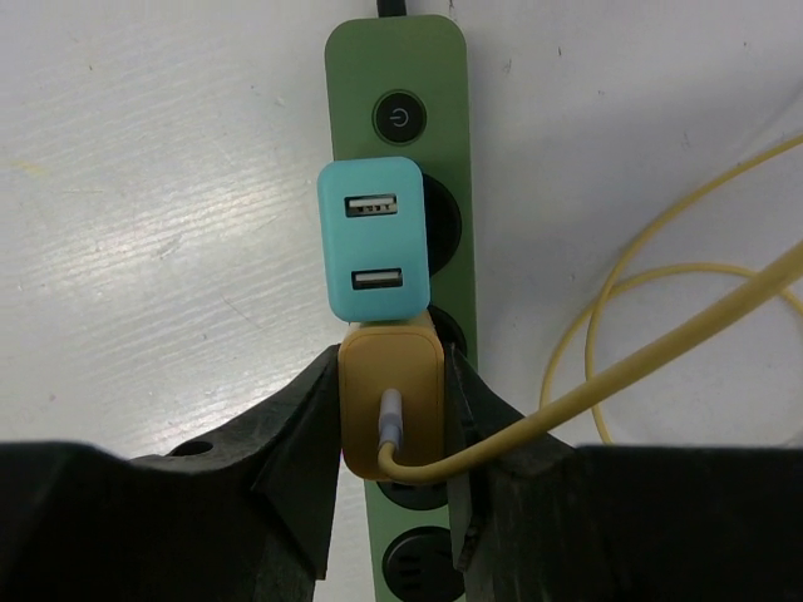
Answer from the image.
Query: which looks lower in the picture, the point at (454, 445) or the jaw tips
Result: the point at (454, 445)
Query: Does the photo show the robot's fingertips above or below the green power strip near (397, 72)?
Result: below
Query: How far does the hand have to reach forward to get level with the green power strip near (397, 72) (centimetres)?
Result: 7.0 centimetres
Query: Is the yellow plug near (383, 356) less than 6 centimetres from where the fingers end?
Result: yes
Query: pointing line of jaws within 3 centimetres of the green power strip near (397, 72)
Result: no
